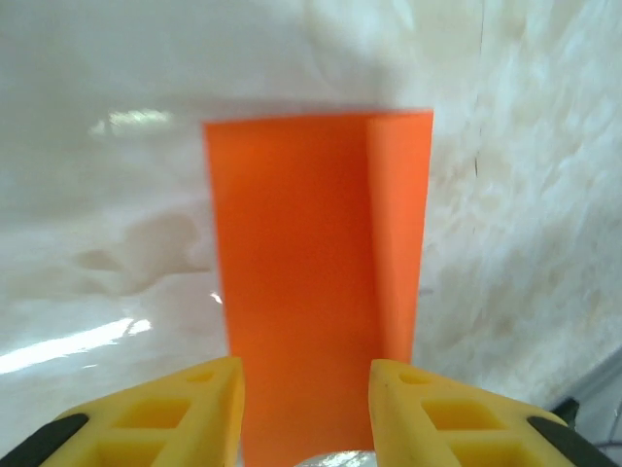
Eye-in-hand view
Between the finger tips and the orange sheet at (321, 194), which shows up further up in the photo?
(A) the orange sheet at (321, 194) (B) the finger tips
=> (A)
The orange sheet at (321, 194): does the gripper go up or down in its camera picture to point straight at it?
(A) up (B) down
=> (A)
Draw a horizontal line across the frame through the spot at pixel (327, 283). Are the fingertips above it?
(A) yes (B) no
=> (B)
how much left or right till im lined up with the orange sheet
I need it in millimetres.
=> 5 millimetres right
